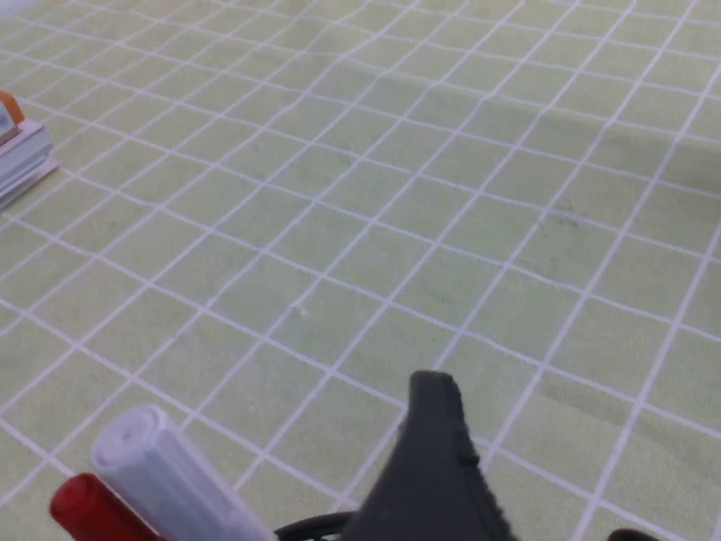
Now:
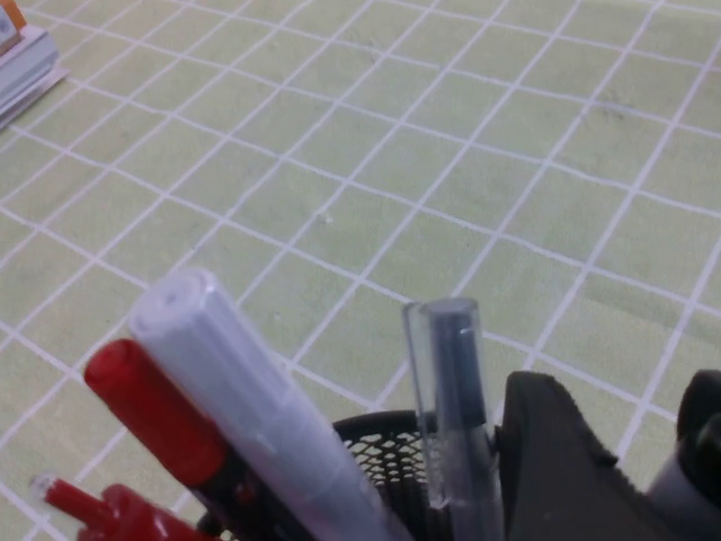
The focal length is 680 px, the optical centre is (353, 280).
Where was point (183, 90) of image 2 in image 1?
[170, 184]
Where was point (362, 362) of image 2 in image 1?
[331, 453]
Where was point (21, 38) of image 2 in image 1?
[19, 132]
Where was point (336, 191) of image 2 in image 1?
[311, 284]
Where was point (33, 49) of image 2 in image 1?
[29, 141]
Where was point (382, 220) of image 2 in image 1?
[354, 314]
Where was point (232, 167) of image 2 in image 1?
[214, 259]
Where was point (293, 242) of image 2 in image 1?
[269, 333]
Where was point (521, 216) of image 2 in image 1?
[483, 315]
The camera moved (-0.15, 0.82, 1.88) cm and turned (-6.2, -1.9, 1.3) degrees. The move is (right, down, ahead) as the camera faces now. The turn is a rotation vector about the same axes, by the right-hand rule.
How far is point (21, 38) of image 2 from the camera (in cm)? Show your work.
Match in image 1: (19, 132)
Lens distortion: small
Without the rotation = (19, 132) rotated by (6.2, 1.9, -1.3) degrees = (33, 63)
Parallax in y = 63 - 38 = 25 px
Pixels from centre = 63 - 280 = -217 px
Depth = (focal length * move down - pixels from centre * move ahead) / parallax = (680 * 0.82 - (-217) * 1.88) / 25 = (557.6 - (-407.96)) / 25 = 965.56 / 25 = 38.6 cm
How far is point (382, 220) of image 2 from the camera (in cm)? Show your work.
Match in image 1: (354, 314)
Lens distortion: small
Without the rotation = (354, 314) rotated by (6.2, 1.9, -1.3) degrees = (377, 240)
Parallax in y = 240 - 220 = 20 px
Pixels from centre = 240 - 280 = -40 px
Depth = (focal length * move down - pixels from centre * move ahead) / parallax = (680 * 0.82 - (-40) * 1.88) / 20 = (557.6 - (-75.2)) / 20 = 632.8 / 20 = 31.6 cm
